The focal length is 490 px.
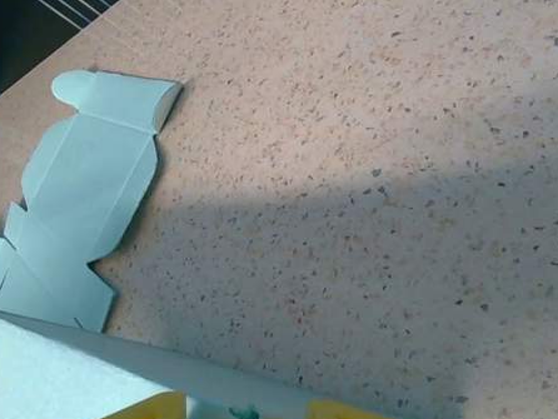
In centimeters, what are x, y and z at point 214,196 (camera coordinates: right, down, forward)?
(-3.4, -0.6, 25.9)

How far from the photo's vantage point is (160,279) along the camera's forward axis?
26.4cm

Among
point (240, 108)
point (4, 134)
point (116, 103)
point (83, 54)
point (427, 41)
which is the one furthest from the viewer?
point (4, 134)

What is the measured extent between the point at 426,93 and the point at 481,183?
0.05 meters

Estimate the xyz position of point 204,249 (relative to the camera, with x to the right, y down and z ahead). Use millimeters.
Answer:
(-39, 21, 250)

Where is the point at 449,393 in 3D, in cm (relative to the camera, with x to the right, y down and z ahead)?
(5.4, 5.8, 15.4)

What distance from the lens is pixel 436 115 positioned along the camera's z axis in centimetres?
19.3

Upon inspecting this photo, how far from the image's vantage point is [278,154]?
239 millimetres

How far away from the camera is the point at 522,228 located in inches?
6.27

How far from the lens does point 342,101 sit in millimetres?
225

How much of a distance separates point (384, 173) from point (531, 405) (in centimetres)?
9.6

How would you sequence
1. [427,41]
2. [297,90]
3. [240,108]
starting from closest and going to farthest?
[427,41] → [297,90] → [240,108]

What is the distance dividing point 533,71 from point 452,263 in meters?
0.07

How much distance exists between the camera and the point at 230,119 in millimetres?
272

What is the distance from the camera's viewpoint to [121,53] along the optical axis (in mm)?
392

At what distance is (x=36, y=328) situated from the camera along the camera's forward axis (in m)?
0.15

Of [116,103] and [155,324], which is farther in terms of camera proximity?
[116,103]

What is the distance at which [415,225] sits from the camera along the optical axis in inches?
7.16

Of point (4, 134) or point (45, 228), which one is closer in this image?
point (45, 228)

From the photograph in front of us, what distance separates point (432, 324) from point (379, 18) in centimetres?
14.0

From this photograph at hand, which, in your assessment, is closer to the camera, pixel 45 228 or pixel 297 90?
pixel 297 90

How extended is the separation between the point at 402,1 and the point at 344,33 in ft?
0.09

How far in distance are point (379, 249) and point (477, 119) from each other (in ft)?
0.19
